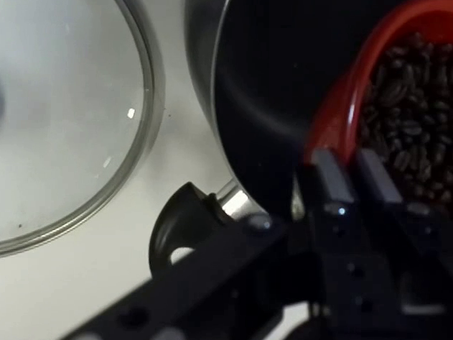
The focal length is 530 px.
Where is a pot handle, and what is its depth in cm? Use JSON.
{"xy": [197, 214], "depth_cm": 28.5}
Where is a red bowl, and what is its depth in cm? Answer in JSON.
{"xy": [451, 20], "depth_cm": 21.4}
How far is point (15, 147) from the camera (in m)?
0.345
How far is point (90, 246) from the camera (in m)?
0.408
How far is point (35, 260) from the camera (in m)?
0.401
